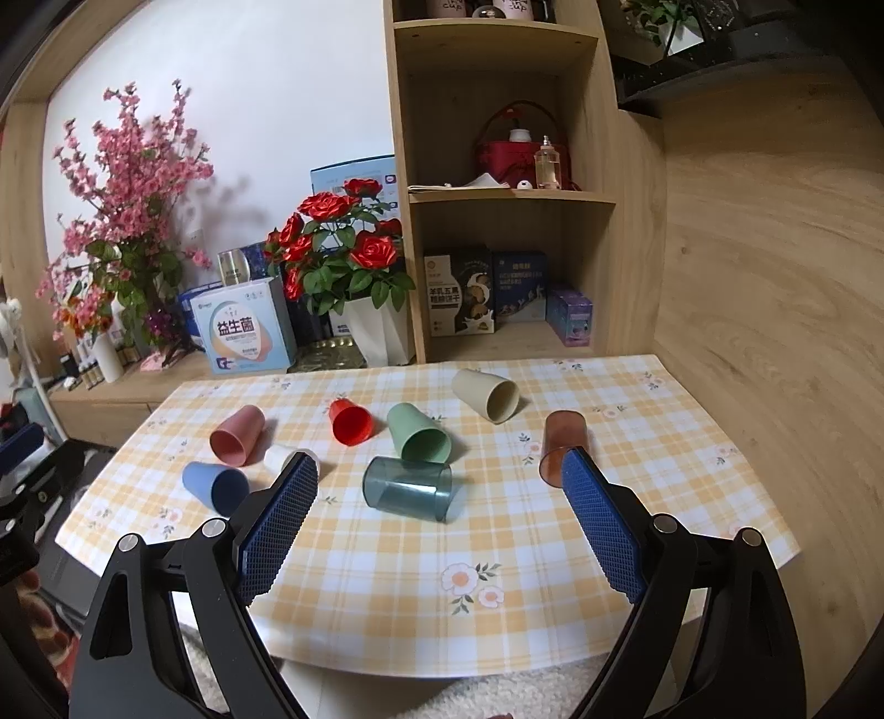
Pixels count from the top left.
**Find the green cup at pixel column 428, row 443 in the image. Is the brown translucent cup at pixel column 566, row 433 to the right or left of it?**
right

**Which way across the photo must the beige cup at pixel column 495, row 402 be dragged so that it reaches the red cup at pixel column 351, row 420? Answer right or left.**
left

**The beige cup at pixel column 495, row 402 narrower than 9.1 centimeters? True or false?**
true

